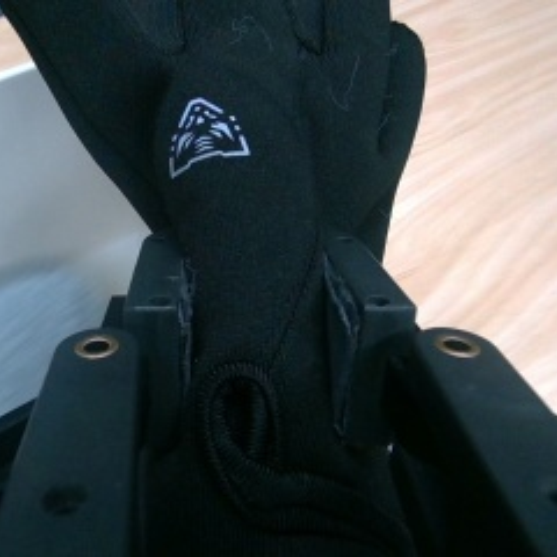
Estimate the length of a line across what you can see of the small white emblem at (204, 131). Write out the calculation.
Actual span ~ 1.5 cm
Endpoints: (169, 142), (238, 121)
Span in the image = sqrt((238 - 169)**2 + (142 - 121)**2) = 72 px
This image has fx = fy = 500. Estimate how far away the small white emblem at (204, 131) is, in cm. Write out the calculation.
Depth = focal length * actual span / span in the image = 500 * 1.5 / 72 = 10.4 cm
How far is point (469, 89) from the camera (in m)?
0.411
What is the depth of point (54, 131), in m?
0.219
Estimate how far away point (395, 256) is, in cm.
33.4
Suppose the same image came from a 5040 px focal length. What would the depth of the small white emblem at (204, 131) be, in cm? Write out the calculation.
Depth = focal length * actual span / span in the image = 5040 * 1.5 / 72 = 105.0 cm
